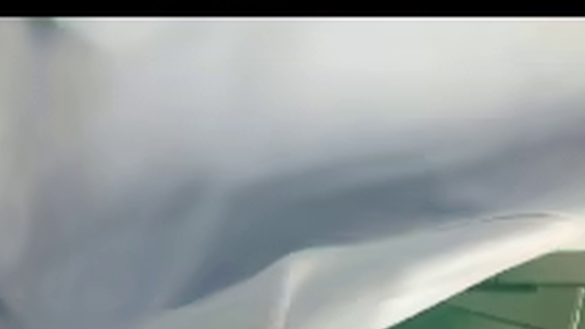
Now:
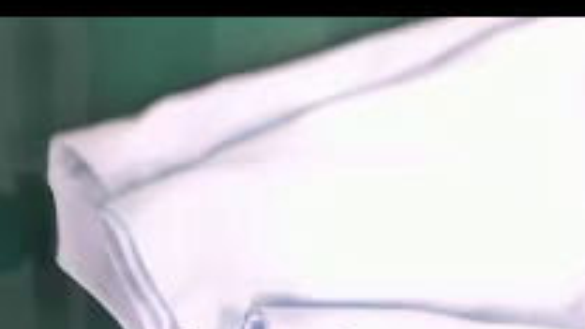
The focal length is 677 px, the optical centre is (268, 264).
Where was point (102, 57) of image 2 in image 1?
out of view
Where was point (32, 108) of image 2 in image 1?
out of view
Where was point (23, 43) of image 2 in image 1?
out of view
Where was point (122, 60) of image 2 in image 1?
out of view
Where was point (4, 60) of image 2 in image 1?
out of view
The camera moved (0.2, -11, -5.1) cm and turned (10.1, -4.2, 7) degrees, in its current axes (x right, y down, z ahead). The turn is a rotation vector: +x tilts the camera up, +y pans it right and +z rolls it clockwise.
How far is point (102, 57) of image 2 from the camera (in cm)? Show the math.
Match in image 1: out of view, so can't triangulate
Depth by eye ≈ 27.6 cm
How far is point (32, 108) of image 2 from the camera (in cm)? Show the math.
Match in image 1: out of view, so can't triangulate
Depth by eye ≈ 26.8 cm
